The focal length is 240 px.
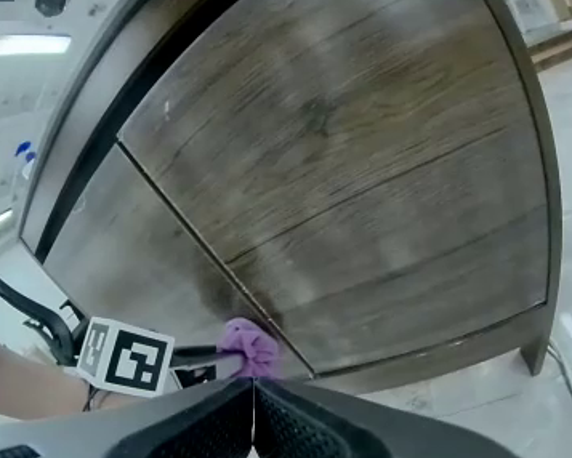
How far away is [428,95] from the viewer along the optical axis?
18.1 centimetres

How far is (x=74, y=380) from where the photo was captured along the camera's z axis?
0.15 metres

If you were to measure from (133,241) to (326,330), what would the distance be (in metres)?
0.29

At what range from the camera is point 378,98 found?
7.46 inches

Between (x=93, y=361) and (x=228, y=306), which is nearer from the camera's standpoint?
(x=93, y=361)

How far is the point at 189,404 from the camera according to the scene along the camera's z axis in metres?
0.07

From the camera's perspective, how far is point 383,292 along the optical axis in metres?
0.27

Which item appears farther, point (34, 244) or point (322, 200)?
point (34, 244)

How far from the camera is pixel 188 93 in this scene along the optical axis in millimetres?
206

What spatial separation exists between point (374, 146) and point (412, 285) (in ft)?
0.52

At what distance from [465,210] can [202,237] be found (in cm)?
28.2

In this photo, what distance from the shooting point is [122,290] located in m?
0.34

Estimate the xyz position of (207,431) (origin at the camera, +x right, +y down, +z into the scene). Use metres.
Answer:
(-0.026, 0.070, 0.064)

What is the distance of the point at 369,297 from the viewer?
27.6 cm

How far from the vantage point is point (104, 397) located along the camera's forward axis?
159 millimetres

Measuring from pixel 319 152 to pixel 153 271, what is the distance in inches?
10.59

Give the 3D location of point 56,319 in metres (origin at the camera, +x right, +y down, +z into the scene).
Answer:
(-1.090, 0.408, 0.804)

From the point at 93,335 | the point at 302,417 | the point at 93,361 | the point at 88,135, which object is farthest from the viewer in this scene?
the point at 88,135

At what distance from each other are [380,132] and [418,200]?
74mm

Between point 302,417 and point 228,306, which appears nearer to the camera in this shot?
point 302,417

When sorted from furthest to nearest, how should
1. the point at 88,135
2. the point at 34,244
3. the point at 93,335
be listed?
1. the point at 34,244
2. the point at 88,135
3. the point at 93,335

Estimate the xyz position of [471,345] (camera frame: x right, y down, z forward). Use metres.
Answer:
(0.269, 0.154, 0.281)

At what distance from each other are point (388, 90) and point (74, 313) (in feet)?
6.37
